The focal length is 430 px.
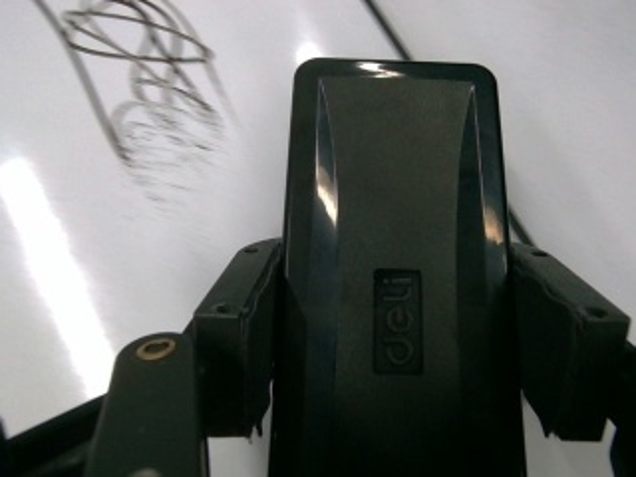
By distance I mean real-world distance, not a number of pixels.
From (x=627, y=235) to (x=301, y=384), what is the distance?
11.6 cm

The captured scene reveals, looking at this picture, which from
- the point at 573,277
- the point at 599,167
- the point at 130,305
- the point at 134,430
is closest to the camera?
the point at 134,430

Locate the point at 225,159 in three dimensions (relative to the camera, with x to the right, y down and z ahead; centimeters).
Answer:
(-2.6, -2.3, 12.6)

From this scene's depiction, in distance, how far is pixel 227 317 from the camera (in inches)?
2.44

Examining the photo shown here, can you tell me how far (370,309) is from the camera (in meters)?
0.078

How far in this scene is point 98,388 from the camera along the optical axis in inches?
4.28

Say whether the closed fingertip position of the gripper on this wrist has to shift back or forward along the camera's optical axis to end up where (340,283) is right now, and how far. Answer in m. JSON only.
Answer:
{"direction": "back", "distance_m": 0.031}

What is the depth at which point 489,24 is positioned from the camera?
14.8 cm

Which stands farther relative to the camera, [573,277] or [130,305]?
[130,305]

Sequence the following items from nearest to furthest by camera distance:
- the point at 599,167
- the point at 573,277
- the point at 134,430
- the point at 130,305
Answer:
the point at 134,430 < the point at 573,277 < the point at 130,305 < the point at 599,167

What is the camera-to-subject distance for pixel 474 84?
89 millimetres

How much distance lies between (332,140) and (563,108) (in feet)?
0.323

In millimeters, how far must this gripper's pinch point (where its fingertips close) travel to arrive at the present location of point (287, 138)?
47

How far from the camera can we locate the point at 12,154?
0.409 ft

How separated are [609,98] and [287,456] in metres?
0.152

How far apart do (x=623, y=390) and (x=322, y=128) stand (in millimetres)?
69

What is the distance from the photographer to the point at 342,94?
0.090 meters

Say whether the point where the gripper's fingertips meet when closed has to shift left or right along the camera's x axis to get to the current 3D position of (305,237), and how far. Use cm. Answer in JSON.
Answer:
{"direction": "left", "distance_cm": 1.8}

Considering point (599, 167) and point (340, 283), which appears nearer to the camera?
point (340, 283)

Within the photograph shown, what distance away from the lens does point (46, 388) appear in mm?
108

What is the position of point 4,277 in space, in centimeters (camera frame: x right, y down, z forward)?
(-8.0, 1.0, 11.5)

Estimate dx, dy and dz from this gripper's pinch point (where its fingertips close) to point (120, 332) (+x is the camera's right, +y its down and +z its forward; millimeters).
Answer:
(-66, 18, 1)

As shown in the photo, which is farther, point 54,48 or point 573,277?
point 54,48

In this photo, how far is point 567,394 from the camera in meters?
0.062

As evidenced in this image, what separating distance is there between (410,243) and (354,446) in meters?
0.037

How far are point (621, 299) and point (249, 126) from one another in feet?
0.401

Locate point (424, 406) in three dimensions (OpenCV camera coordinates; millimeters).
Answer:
(18, 29, 73)
